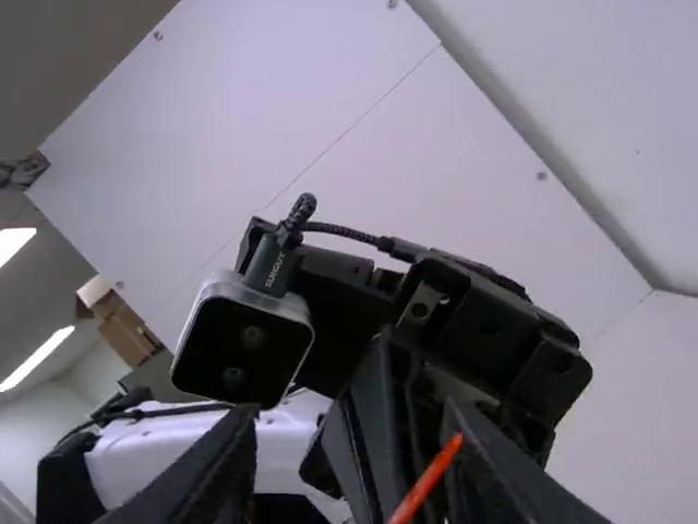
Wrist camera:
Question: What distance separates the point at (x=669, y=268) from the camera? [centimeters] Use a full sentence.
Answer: In camera coordinates, the point at (x=669, y=268) has a depth of 74.2 centimetres.

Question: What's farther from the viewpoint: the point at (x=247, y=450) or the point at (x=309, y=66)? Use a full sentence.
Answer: Of the two, the point at (x=247, y=450) and the point at (x=309, y=66), the farther is the point at (x=309, y=66).

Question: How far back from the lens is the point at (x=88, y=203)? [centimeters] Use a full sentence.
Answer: Along the camera's viewing axis, the point at (x=88, y=203) is 82.2 centimetres out.

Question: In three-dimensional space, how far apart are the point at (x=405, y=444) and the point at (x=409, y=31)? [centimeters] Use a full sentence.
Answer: Measured in 3D, the distance from the point at (x=405, y=444) to the point at (x=409, y=31) is 81.7 centimetres.

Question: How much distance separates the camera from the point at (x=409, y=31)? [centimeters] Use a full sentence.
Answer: The z-distance from the camera to the point at (x=409, y=31) is 77.1 centimetres.

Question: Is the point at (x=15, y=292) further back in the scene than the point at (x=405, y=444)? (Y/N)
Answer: Y.

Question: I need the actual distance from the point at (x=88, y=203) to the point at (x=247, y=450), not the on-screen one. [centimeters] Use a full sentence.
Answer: A straight line from the point at (x=88, y=203) to the point at (x=247, y=450) would be 89.6 centimetres long.

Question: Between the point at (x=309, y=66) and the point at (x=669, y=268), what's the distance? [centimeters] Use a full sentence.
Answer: Taking depth into account, the point at (x=309, y=66) and the point at (x=669, y=268) are 73.5 centimetres apart.

